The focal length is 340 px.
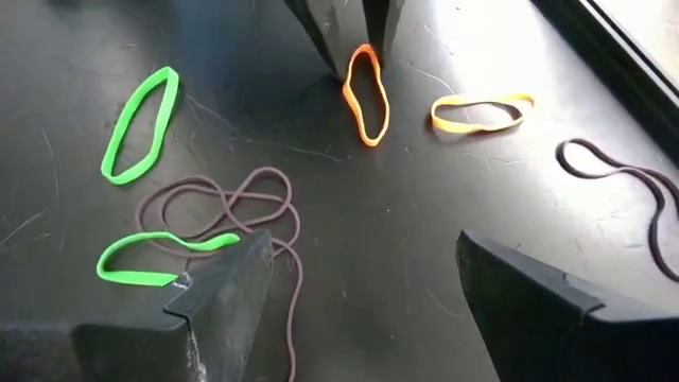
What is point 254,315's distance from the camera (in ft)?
0.297

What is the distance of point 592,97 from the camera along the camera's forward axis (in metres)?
0.269

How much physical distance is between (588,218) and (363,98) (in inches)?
6.64

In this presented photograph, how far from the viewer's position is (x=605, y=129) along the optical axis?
259 mm

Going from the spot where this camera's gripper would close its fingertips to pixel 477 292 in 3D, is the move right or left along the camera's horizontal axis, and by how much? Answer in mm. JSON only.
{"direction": "right", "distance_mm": 27}

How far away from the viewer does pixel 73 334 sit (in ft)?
0.115

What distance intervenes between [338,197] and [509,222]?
10.8cm

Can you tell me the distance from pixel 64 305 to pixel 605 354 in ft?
0.688

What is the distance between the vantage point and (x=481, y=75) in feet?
0.855

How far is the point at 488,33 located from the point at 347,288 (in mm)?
233

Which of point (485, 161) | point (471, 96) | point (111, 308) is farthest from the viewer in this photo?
point (471, 96)

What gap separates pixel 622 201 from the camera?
23.6 cm

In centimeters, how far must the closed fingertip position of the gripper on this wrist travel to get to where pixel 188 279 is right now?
5.6

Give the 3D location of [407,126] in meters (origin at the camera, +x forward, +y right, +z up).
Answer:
(0.233, 0.046, 0.043)

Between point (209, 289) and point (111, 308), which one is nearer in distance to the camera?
point (209, 289)

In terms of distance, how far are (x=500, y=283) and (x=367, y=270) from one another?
0.376ft

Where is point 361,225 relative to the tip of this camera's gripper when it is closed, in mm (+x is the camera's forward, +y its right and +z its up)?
(93, 2, -1)

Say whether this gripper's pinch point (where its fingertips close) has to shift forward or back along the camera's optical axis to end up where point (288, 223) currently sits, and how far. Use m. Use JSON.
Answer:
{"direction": "forward", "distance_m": 0.087}

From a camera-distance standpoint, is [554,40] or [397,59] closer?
[397,59]

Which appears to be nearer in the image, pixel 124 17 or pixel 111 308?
pixel 111 308

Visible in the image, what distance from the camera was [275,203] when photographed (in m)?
0.200

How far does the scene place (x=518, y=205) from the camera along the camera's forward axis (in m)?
0.223

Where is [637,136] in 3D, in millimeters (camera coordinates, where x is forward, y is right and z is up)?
(260, 225, 42)

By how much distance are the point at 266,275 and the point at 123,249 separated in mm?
117

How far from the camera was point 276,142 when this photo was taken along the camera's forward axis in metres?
0.215

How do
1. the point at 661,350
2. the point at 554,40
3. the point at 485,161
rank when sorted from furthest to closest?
the point at 554,40
the point at 485,161
the point at 661,350

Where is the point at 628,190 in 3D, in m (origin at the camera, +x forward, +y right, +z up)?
(0.240, 0.202, 0.001)
